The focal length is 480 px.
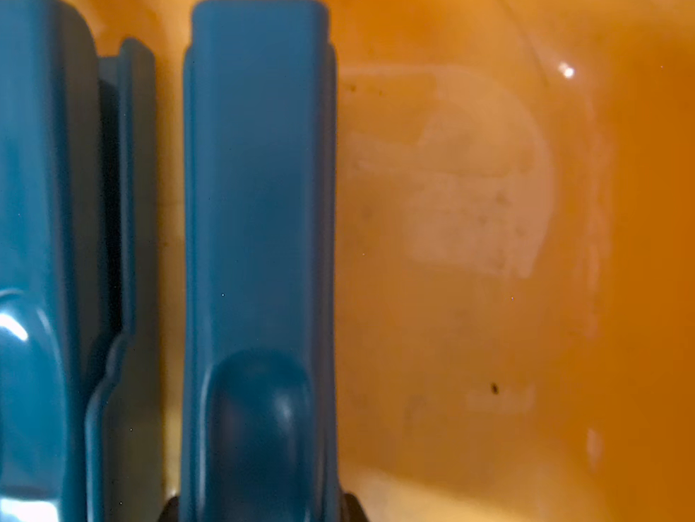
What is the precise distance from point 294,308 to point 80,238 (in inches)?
1.63

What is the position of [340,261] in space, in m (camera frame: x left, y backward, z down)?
(0.003, -0.108, 0.000)

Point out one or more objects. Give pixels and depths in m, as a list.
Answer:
- teal pruning plier [257, 241]: 0.076 m

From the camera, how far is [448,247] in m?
0.106

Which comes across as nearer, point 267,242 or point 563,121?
point 267,242

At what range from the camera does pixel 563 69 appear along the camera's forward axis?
0.319 feet

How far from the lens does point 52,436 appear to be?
0.260 feet

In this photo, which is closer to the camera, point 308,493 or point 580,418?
point 308,493

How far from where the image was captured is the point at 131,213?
3.57 inches

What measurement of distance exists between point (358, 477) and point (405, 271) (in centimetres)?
4.6

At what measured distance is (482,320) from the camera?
0.354ft

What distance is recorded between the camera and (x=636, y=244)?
0.100 metres

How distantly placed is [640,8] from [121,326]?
10.5 cm

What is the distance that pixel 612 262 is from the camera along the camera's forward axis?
4.01 inches

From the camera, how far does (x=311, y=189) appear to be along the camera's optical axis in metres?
0.077

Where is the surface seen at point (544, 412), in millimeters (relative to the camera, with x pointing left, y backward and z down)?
(-40, -109, 30)

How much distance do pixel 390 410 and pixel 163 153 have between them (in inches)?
2.98
